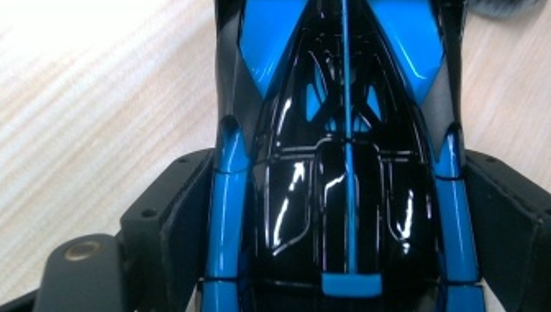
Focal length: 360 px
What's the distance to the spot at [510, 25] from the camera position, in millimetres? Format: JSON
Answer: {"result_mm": 134}
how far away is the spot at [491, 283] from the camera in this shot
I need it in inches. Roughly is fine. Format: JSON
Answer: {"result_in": 3}
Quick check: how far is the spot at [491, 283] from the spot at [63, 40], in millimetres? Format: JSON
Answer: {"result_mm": 155}
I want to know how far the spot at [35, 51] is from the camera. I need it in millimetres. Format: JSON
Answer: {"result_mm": 133}
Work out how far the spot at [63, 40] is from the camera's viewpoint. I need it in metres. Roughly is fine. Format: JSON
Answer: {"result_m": 0.13}
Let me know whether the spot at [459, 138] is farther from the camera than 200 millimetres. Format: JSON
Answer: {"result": false}
